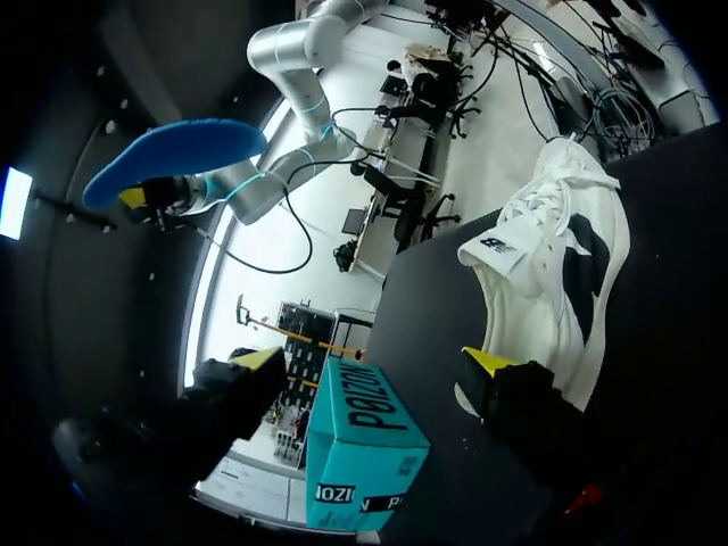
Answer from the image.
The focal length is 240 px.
Q: What depth would a depth sensor at the camera report for the spot at pixel (253, 82)? Roughly is fine.
A: 2.8 m.
Q: What depth would a depth sensor at the camera report for the spot at pixel (278, 311)? Roughly is fine.
A: 3.0 m.
Q: What depth would a depth sensor at the camera report for the spot at pixel (509, 143)? Roughly is fine.
A: 1.5 m.
Q: What depth would a depth sensor at the camera report for the spot at pixel (427, 229)? Roughly is fine.
A: 2.4 m.
Q: What depth would a depth sensor at the camera report for the spot at pixel (355, 295)? Roughly is fine.
A: 3.2 m.
Q: What depth would a depth sensor at the camera report for the spot at pixel (464, 176)? Roughly is fine.
A: 2.2 m.
Q: Between the spot at pixel (495, 379) and the sneaker at (557, 274), which is further from where the shot was taken?
A: The sneaker at (557, 274).
Q: If you measured straight from the spot at pixel (464, 176) to the sneaker at (557, 274) with a ruler, what would you get? Roughly is fine.
A: 2.5 m.
